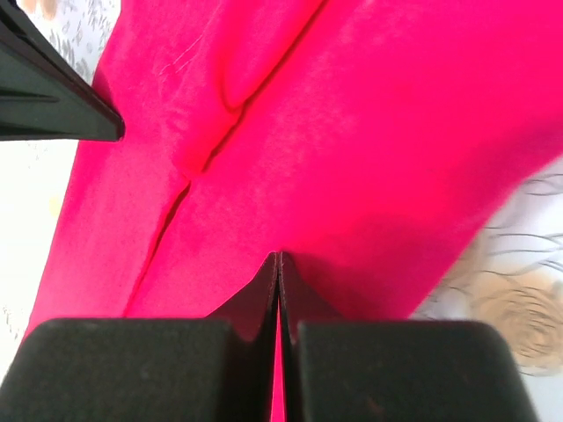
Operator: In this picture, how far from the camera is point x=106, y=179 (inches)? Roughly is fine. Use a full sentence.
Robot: The photo places point x=106, y=179 at a depth of 9 inches.
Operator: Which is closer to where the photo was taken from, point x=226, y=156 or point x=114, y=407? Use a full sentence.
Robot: Looking at point x=226, y=156 and point x=114, y=407, what sits nearer the lens is point x=114, y=407.
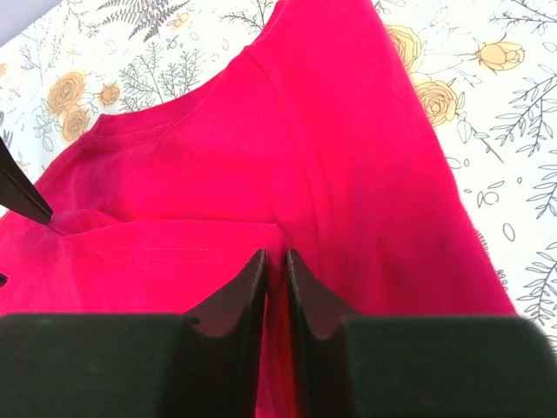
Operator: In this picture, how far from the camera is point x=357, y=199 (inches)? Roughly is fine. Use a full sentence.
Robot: The photo places point x=357, y=199 at a depth of 7 inches.
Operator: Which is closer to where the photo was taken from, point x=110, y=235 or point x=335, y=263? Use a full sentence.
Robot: Looking at point x=110, y=235 and point x=335, y=263, what sits nearer the lens is point x=335, y=263.
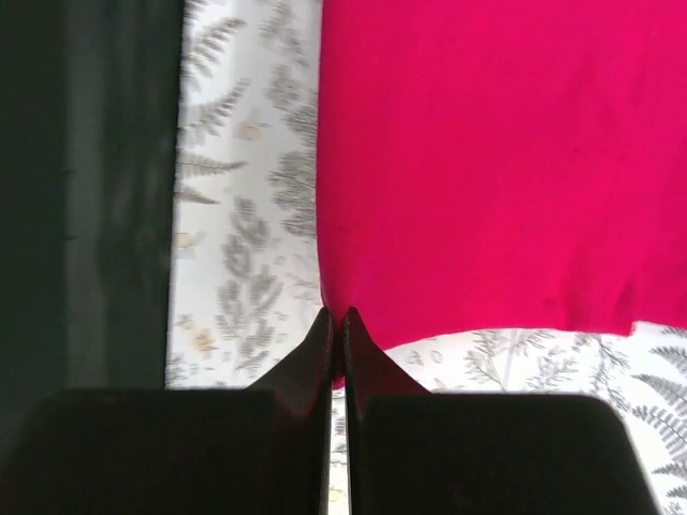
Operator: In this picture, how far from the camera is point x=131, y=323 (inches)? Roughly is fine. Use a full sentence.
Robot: The photo places point x=131, y=323 at a depth of 10 inches.
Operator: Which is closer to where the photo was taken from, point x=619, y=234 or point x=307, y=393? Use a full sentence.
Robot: Looking at point x=619, y=234 and point x=307, y=393, what sits nearer the lens is point x=307, y=393.
